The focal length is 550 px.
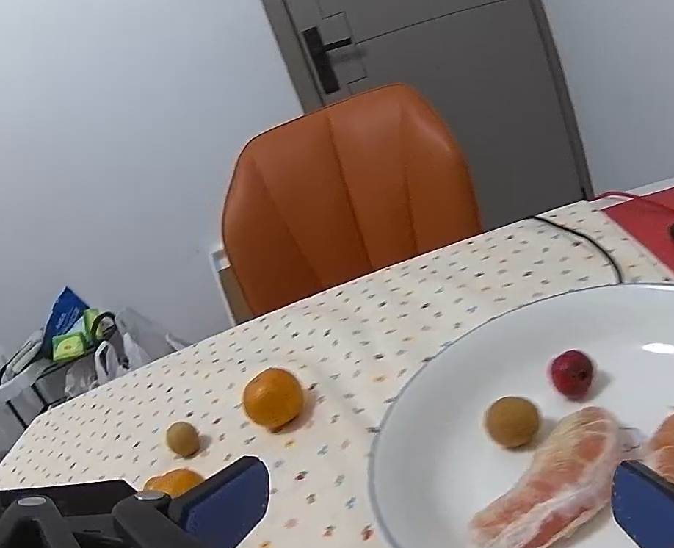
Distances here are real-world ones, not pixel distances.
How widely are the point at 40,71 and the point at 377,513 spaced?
2197 millimetres

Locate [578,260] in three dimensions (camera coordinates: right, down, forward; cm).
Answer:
(19.7, -1.4, 42.1)

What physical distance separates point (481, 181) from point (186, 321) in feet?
4.119

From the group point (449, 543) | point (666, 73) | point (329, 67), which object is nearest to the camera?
point (449, 543)

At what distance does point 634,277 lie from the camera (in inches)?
13.98

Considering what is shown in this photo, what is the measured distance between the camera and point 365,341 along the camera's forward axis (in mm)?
439

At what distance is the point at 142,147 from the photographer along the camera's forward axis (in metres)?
1.921

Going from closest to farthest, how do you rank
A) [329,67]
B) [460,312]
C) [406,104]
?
[460,312] < [406,104] < [329,67]

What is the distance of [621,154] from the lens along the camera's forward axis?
1.506m

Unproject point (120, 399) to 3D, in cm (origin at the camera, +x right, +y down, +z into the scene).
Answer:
(-24.3, 13.0, 56.1)

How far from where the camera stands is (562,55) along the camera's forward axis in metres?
1.686

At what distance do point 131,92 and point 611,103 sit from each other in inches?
64.32

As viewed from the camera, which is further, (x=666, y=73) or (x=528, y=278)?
(x=666, y=73)

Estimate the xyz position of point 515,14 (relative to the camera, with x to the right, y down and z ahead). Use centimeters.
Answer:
(58.2, -93.0, 169.9)

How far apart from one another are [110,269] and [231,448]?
74.95 inches

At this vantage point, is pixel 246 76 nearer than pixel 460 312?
No

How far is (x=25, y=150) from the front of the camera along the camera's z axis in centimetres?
191.9

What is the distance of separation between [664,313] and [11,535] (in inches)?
11.85

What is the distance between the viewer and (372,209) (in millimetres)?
1046

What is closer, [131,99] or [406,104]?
[406,104]

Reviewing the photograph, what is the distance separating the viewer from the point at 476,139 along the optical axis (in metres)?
1.871

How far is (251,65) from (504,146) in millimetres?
944

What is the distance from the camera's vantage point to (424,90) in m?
1.819
